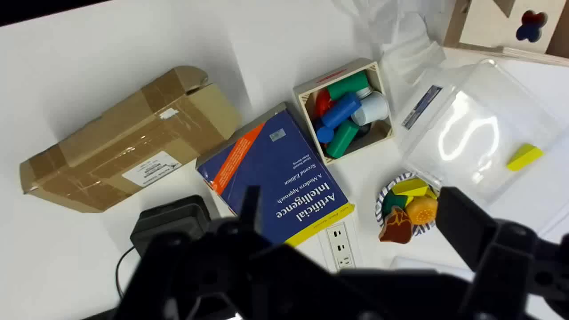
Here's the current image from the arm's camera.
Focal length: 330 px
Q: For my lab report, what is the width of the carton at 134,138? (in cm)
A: Roughly 12.8 centimeters.
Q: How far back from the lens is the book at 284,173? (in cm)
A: Roughly 55.2 centimeters.
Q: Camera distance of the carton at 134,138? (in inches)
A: Roughly 17.5 inches.
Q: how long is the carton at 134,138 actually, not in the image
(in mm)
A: Roughly 295 millimeters.
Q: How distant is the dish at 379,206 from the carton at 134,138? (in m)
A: Roughly 0.436 meters.
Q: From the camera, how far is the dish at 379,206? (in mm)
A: Roughly 616 millimeters.
